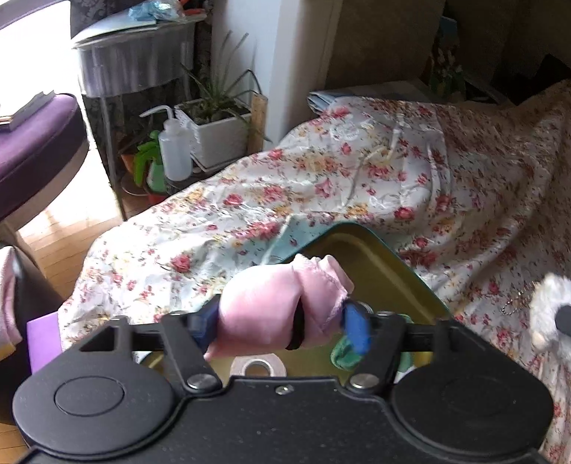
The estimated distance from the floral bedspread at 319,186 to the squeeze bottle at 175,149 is 0.324m.
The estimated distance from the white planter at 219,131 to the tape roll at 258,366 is 0.430m.
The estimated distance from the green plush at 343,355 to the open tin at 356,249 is 0.137m.
